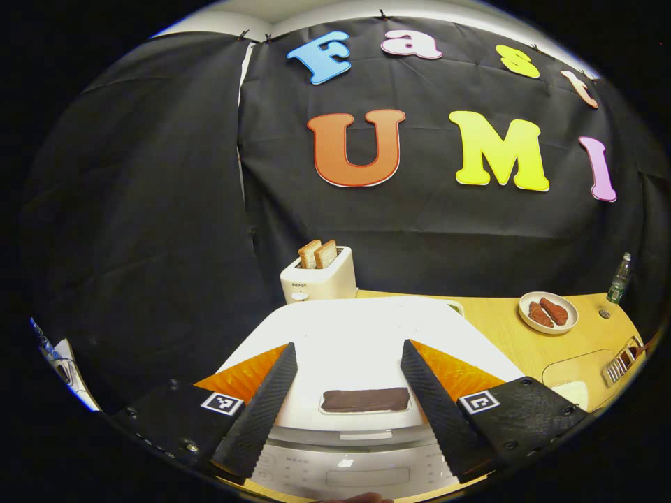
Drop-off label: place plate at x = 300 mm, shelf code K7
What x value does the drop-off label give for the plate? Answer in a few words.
300 mm

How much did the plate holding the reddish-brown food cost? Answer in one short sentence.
I can't tell what the plate cost from a photo.

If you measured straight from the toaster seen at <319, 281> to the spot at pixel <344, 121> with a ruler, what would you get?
~21.1in.

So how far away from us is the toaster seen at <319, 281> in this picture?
~16.8in.

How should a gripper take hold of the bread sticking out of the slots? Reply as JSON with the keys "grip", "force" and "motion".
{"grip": "pinch one slice by its exposed top part", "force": "light, so the bread isn't crushed", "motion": "lift straight up out of the slot"}

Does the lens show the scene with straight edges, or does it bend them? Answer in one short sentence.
It bends them, with a strong fisheye curve and dark corners.

